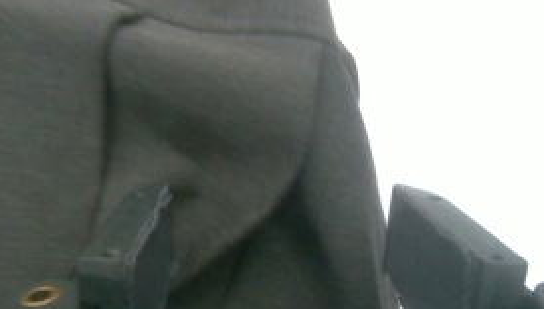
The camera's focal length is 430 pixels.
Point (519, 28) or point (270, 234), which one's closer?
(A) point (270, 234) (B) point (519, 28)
(A)
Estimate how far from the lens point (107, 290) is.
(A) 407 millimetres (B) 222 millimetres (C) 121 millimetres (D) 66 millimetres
(D)
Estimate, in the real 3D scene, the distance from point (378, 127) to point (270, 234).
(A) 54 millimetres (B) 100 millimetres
(B)
